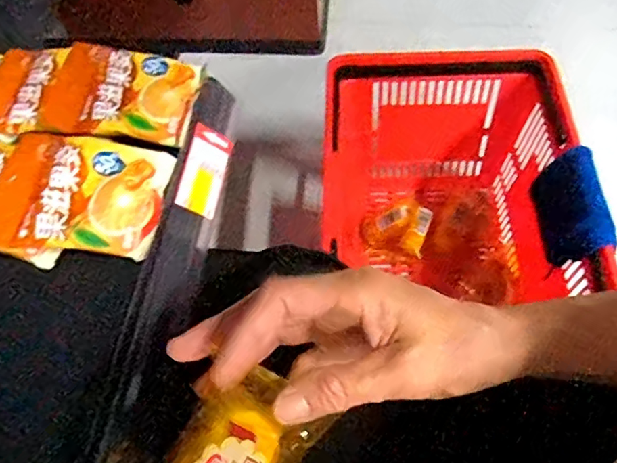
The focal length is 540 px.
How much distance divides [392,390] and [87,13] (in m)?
1.045

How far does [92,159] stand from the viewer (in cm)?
44.8

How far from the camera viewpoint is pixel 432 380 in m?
0.256

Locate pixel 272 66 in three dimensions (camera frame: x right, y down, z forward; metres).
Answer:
(-0.076, -0.352, 1.174)

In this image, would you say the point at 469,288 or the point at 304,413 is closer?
the point at 304,413

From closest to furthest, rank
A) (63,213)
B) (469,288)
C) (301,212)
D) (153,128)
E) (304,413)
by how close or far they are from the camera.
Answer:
(304,413)
(63,213)
(153,128)
(469,288)
(301,212)

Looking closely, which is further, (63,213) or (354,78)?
(354,78)

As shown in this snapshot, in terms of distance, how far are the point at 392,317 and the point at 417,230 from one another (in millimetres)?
598

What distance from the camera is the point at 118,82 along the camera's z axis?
19.78 inches

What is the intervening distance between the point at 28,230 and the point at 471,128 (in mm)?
662

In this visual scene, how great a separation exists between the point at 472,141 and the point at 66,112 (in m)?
0.618

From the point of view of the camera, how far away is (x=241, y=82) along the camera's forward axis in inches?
46.94

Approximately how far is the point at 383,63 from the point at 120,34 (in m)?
0.587

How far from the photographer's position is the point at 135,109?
0.490 metres

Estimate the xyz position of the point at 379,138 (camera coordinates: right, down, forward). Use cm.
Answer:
(11.6, -14.9, 86.9)

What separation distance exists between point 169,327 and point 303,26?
0.785 m

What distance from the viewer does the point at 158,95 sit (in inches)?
19.75

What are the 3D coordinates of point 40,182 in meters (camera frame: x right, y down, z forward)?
(-0.212, -0.039, 0.443)

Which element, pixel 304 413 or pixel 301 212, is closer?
pixel 304 413

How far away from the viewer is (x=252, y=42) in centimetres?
111.8

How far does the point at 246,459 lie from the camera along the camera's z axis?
0.810 ft

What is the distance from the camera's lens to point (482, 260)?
85.9 cm

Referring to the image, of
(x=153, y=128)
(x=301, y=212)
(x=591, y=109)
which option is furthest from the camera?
(x=591, y=109)
